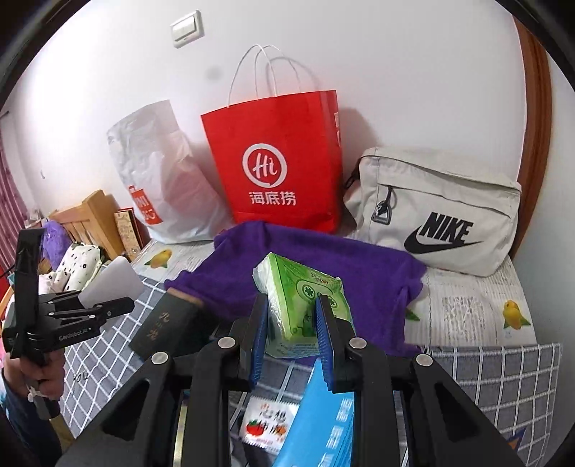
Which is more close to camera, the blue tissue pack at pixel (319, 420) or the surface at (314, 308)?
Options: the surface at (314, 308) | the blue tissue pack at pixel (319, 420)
the surface at (314, 308)

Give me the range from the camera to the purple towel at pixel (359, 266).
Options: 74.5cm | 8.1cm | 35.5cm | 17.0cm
35.5cm

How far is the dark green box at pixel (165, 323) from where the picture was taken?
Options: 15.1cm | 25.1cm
25.1cm

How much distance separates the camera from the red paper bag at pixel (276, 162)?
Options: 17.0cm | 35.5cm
35.5cm

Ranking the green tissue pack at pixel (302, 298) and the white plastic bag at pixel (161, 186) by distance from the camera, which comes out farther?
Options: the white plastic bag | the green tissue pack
the white plastic bag

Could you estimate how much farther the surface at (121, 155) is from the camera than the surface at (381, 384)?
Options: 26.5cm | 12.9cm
26.5cm

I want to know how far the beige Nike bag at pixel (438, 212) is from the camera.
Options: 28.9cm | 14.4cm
28.9cm

